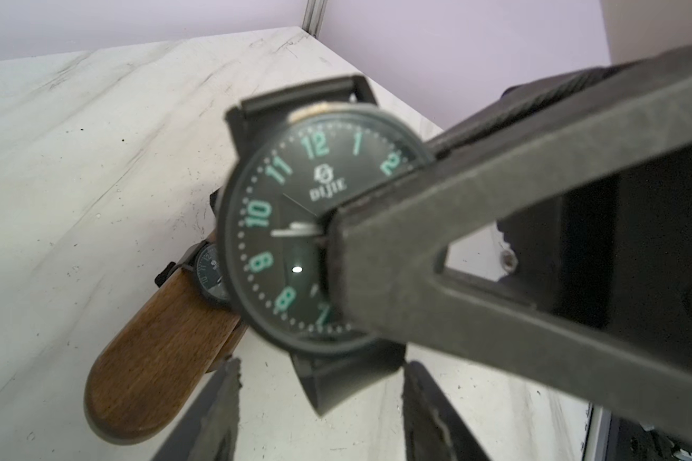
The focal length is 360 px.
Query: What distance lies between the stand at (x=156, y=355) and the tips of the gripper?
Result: 5 inches
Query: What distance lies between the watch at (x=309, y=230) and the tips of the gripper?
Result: 2 inches
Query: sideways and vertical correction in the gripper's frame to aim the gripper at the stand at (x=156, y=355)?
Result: 4 inches left, 3 inches down
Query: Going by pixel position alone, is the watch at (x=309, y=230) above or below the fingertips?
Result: above
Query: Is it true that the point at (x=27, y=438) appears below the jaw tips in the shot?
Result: yes
